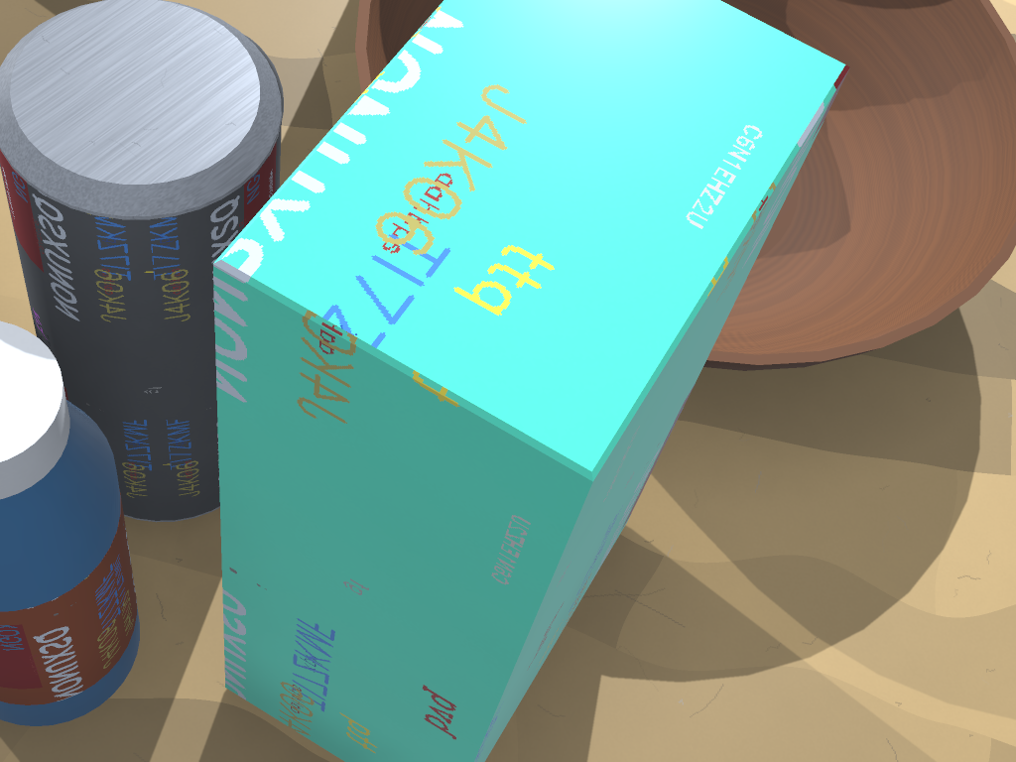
the box seen at (482, 348) distance to camera: 8.4 inches
the can seen at (137, 221) observed depth: 10.8 inches
point (176, 110) vs point (360, 307) closest: Point (360, 307)
farther from lens, point (208, 567) or point (830, 156): Point (830, 156)
point (935, 199) depth value: 17.6 inches
